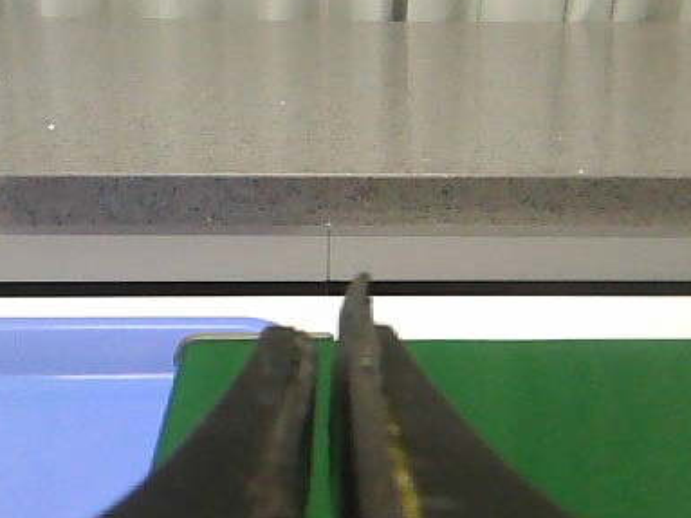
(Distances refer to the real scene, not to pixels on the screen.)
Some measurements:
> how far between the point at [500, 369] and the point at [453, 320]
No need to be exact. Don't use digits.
Nineteen centimetres
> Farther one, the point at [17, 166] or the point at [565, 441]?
The point at [17, 166]
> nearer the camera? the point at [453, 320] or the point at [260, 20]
The point at [453, 320]
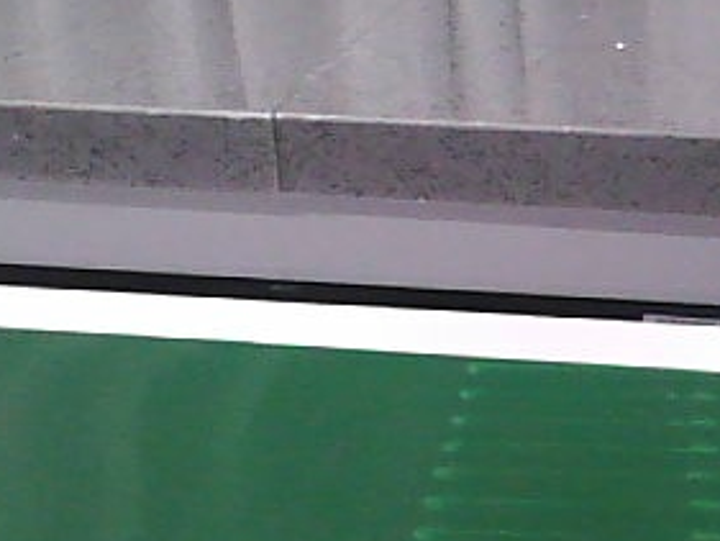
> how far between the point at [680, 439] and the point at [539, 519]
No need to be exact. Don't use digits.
Six centimetres
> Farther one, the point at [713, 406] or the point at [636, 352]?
The point at [636, 352]
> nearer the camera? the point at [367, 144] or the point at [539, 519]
The point at [539, 519]
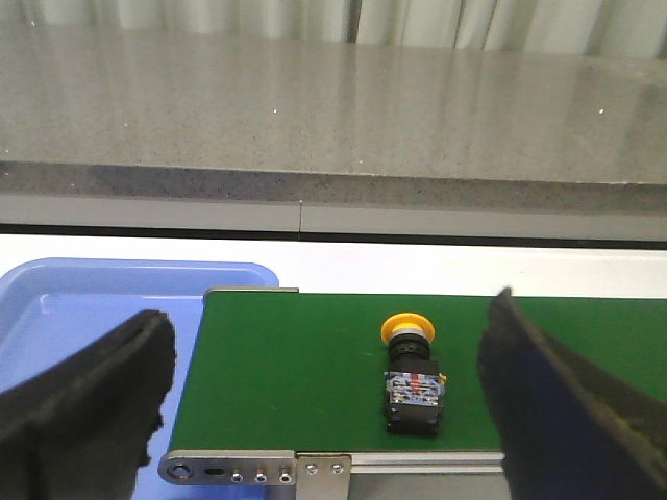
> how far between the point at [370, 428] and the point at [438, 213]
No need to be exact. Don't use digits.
Thirty-four centimetres
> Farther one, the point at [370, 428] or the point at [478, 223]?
The point at [478, 223]
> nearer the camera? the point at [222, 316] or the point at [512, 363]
The point at [512, 363]
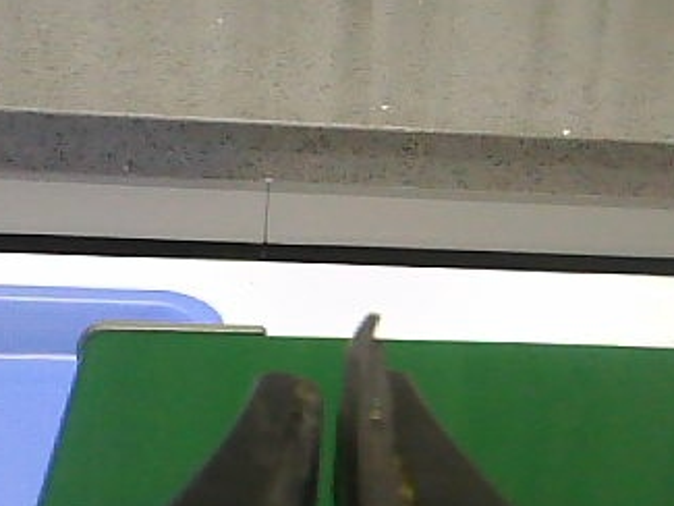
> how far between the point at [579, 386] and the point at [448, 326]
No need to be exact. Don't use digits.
Seventeen centimetres
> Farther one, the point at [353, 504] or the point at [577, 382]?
The point at [577, 382]
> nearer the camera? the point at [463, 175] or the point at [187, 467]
The point at [187, 467]
